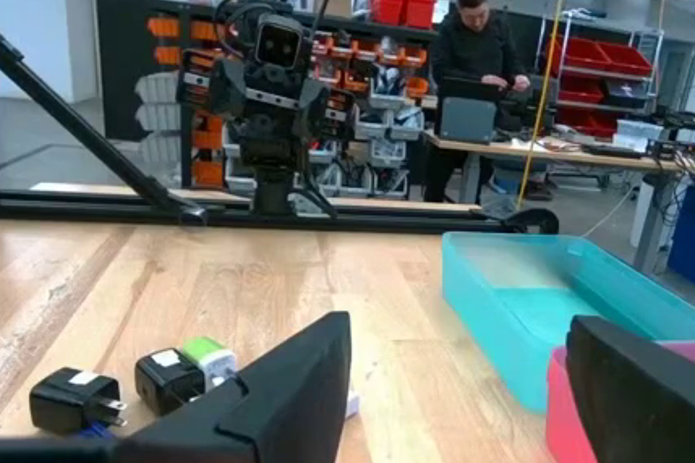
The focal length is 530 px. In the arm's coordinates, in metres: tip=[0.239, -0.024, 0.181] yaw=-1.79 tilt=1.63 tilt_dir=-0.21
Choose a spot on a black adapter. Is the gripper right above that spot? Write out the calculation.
Black adapter: pixel (73, 400)
Going straight down, the gripper lands: below the picture
Error right in the picture ~ -0.198 m
Error up in the picture ~ 0.171 m
Picture right, in the arm's axes = (cos(yaw), sin(yaw)) = (cos(-1.79), sin(-1.79)) = (-0.217, -0.976)
Picture up, in the arm's axes = (-sin(yaw), cos(yaw)) = (0.976, -0.217)
Move = error right * picture right + error up * picture up = -0.198 * (-0.217, -0.976) + 0.171 * (0.976, -0.217) = (0.210, 0.156) m
New position = tip + move = (0.239, -0.024) + (0.210, 0.156) = (0.449, 0.132) m
Distance to move = sqrt(0.210**2 + 0.156**2) = 0.262 m
Lined up (within 0.02 m)? 0.262 >= 0.02, so no
